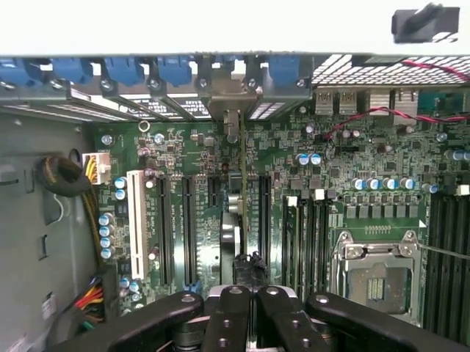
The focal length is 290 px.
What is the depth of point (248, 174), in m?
0.234
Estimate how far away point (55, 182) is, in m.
0.170
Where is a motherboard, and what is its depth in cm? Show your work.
Position in the image: (333, 210)
Edge pixels: (99, 199), (430, 212)
Apparent span = √((430 - 99)² + (212 - 199)²) = 331 px
Physical span ≈ 27.4 cm
Distance = focal length × physical span / apparent span = 290 × 27.4 / 331 = 24.0 cm
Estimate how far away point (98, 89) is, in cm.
12.5
